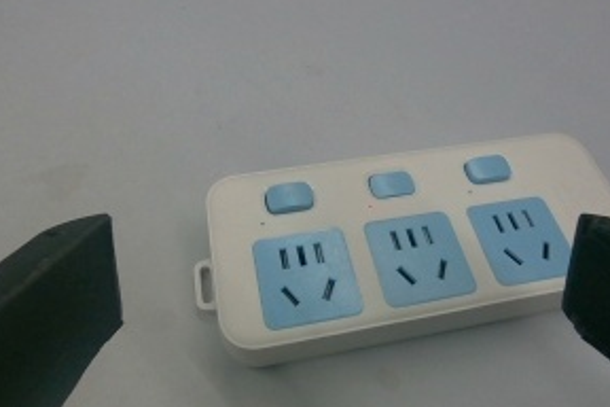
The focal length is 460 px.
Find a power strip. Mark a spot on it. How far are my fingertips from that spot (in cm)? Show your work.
Where the fingertips would meet: pixel (336, 227), depth ≈ 11.2 cm
Power strip: pixel (388, 249), depth ≈ 17.1 cm
Ahead = object depth − fingertip depth = 17.1 − 11.2 = 5.9 cm
Right of the fingertips ≈ 2.4 cm
Down from the fingertips ≈ 1.1 cm
Straight-line distance = √(ahead² + right² + down²) = √(5.9² + 2.4² + 1.1²) = 6.5 cm
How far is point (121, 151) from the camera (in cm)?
22.7
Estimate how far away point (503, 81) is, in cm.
26.5
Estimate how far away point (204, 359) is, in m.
0.175
